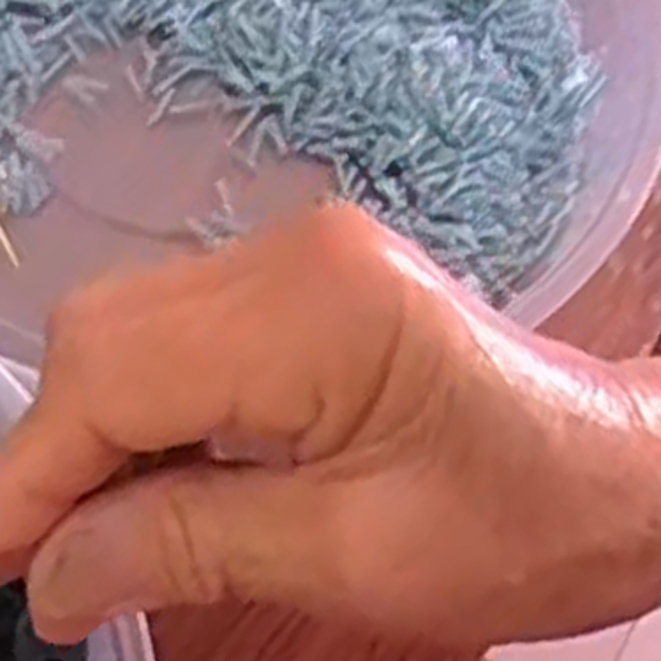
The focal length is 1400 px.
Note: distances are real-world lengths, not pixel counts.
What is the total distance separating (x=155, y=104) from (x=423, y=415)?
0.18 m

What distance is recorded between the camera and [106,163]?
1.174 feet

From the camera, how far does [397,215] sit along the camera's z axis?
0.36m

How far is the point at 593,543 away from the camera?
0.22 metres

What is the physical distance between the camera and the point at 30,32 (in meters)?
0.37

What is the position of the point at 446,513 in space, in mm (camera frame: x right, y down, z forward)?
(17, 27, 209)

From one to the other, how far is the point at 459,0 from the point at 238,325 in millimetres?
208

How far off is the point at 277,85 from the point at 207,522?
17.5cm

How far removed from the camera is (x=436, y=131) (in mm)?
365

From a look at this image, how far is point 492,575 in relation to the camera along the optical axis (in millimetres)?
213

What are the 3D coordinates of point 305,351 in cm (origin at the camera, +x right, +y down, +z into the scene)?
(-0.4, 0.3, 20.3)

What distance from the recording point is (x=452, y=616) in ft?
0.70

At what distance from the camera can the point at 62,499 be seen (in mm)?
219

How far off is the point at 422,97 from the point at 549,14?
0.05m

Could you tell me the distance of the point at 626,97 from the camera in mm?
374

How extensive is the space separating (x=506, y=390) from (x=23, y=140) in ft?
0.62

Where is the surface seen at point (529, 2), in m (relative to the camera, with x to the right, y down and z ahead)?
(0.054, -0.089, 0.391)
